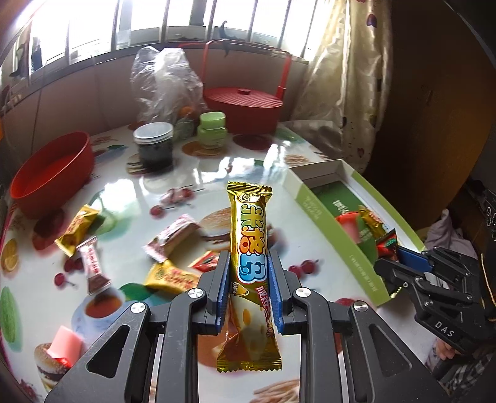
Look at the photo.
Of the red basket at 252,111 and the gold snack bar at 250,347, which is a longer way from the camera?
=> red basket
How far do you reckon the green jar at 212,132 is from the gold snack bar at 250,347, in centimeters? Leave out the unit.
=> 34.9
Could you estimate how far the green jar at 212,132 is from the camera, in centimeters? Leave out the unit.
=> 34.3
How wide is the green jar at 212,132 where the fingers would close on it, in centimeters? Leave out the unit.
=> 5.9
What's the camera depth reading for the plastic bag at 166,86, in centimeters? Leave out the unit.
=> 29.8
